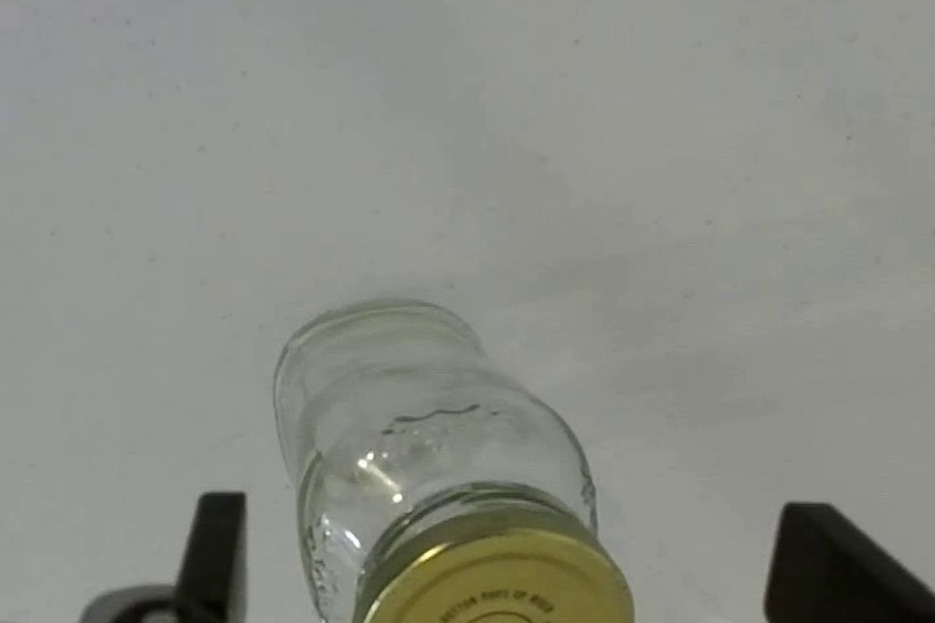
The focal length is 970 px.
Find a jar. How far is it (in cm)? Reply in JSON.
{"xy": [470, 591], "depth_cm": 21.7}
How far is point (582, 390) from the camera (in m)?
0.397
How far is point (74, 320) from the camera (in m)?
0.363
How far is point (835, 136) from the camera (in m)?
0.372
